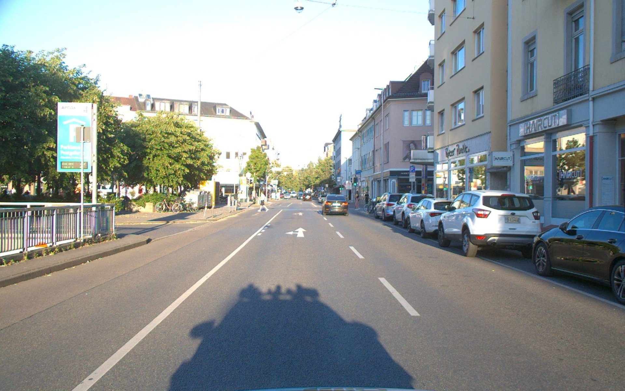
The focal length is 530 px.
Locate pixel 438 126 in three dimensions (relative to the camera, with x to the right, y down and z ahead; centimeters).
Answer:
(831, -428, 3621)

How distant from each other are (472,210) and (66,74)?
77.1 ft

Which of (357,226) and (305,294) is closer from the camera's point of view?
(305,294)

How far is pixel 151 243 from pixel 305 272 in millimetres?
8701

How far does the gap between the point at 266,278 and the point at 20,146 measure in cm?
1984

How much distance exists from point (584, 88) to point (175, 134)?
29.0 metres

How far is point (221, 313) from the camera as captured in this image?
267 inches

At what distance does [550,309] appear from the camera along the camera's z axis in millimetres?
7210

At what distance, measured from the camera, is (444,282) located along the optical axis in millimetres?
9332

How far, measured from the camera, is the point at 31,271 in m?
10.1

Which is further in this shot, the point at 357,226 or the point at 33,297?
the point at 357,226

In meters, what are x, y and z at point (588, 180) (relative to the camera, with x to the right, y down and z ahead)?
(8.84, -0.38, 17.16)

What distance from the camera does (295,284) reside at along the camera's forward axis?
8919mm

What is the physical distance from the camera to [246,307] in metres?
7.13

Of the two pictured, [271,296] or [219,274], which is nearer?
[271,296]

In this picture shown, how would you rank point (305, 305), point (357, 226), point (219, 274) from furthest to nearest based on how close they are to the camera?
point (357, 226) → point (219, 274) → point (305, 305)

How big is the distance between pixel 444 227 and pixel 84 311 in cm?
1167

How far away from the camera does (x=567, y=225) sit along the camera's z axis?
9.59m

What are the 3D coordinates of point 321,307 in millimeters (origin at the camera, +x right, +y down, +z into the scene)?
(46, 1490, 7160)

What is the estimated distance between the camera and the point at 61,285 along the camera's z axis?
8966 mm

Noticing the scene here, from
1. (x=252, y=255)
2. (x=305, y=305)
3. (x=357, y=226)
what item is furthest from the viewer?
(x=357, y=226)

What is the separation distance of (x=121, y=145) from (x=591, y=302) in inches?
1108

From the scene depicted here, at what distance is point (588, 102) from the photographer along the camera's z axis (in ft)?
56.2
